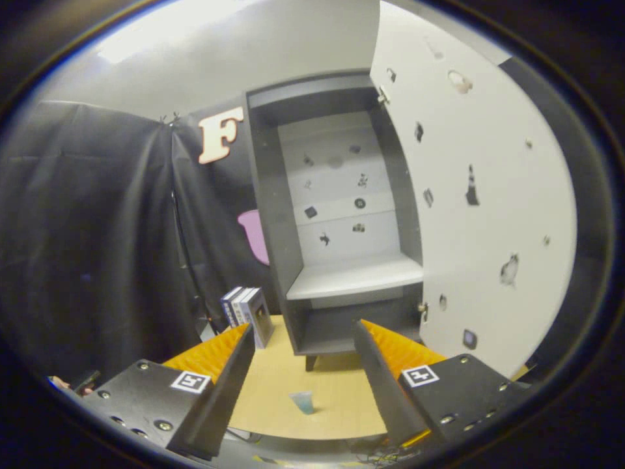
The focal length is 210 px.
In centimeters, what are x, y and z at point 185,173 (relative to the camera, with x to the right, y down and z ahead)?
(-65.1, -37.1, 92.8)

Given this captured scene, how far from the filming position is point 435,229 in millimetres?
342

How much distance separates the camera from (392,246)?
0.691m

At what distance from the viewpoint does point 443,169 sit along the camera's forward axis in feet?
0.865

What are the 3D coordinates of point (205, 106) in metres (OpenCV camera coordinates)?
(-0.591, -0.843, 0.883)

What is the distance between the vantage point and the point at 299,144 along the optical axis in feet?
2.335

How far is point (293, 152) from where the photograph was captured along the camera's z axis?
0.717m

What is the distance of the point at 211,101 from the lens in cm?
87.6

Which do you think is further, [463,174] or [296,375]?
[296,375]

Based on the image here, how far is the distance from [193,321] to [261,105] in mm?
1133

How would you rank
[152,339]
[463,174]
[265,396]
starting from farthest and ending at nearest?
[152,339] → [265,396] → [463,174]

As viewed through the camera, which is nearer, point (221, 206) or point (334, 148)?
point (334, 148)

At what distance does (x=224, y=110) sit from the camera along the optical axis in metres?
0.872

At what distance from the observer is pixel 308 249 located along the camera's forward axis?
29.00 inches

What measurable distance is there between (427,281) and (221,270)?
888 mm

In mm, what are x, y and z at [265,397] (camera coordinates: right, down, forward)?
(-135, 554, 443)

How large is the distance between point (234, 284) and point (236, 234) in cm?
27.8

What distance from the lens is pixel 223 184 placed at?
905 millimetres

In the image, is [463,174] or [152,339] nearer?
[463,174]

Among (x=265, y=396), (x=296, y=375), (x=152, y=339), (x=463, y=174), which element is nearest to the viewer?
(x=463, y=174)

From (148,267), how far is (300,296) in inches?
29.17

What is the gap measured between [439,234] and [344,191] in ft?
1.399

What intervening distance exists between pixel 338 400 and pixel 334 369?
150mm
